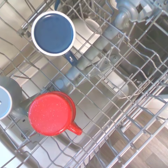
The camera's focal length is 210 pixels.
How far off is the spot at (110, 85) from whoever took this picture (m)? about 0.833 meters
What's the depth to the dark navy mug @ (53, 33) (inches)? about 16.3 inches
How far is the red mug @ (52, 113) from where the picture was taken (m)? about 0.384 meters
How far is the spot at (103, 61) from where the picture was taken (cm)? about 51.7 centimeters
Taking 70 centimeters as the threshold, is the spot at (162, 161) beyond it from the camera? yes
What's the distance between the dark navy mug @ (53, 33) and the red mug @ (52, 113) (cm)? about 15.5 centimeters
